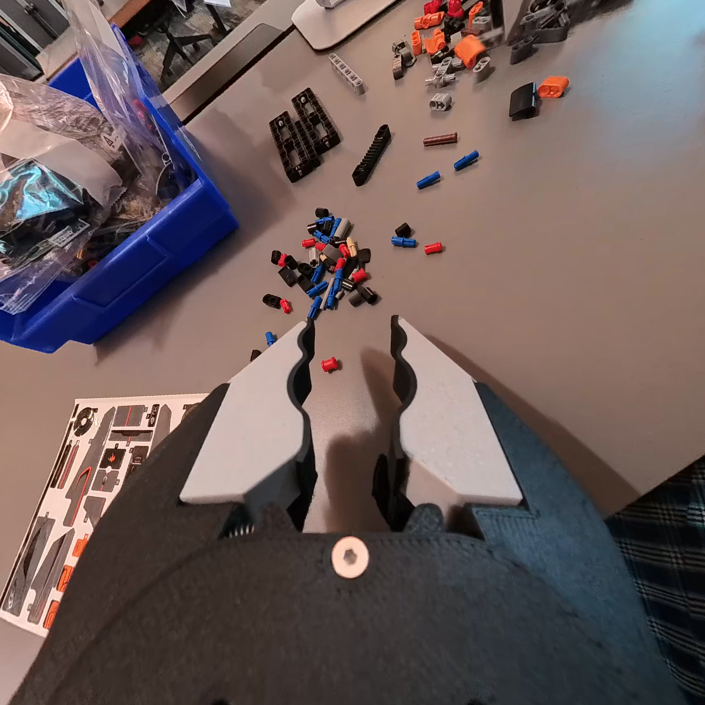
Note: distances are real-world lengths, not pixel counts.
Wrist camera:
The estimated distance from point column 63, row 226 to point column 264, row 343 is 0.176 meters.
The camera is separated from point column 644, row 49 by 0.183 meters.
Subtracting the depth of point column 519, row 497 from that of point column 684, row 68 gives 0.106 meters.
In the comparison between point column 63, row 226 and point column 651, row 391, the closer to the camera is point column 651, row 391.
The distance from point column 684, row 68 to point column 132, row 219 is 0.402 meters.
